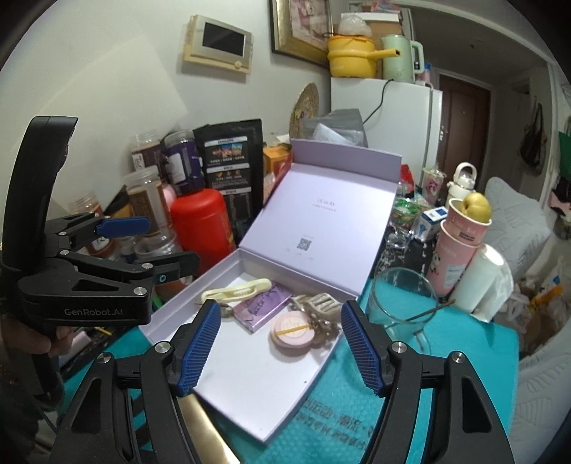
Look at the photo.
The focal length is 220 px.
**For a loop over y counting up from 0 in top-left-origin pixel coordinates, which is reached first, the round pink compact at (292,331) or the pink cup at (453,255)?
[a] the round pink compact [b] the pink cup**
b

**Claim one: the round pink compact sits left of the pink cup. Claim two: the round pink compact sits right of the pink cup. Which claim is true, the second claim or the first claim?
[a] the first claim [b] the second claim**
a

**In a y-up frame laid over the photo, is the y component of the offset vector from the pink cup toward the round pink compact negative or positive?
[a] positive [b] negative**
b

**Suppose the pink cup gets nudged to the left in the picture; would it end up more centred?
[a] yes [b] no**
a

